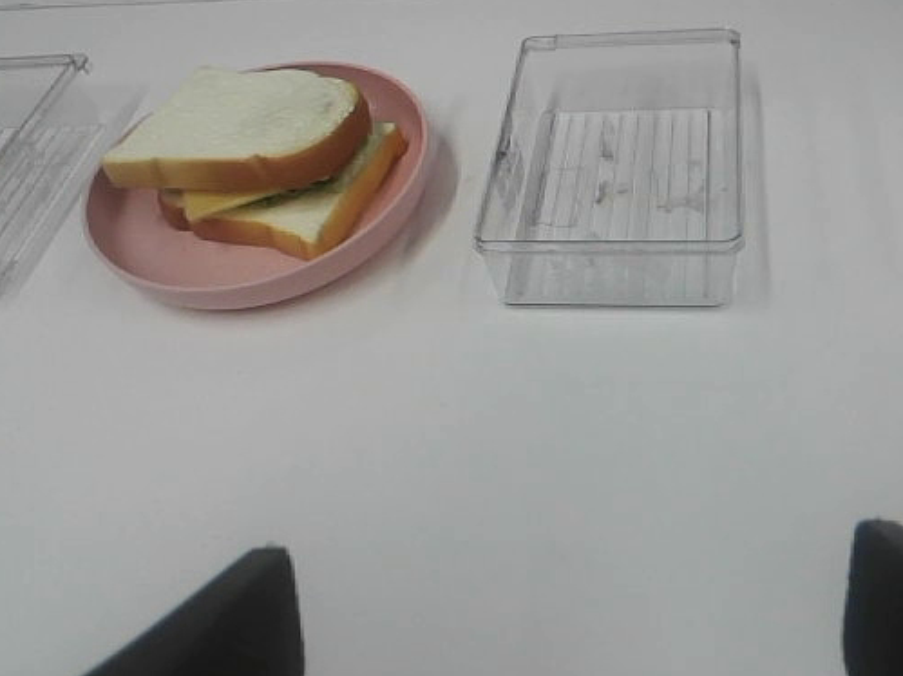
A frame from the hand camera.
Side of the crust at [299, 169] with respect to the end effector: left or right?
left

Question for the scene: gripper goes 180 mm ahead in its facing direction — is the crust at [299, 169] still beyond it?
yes

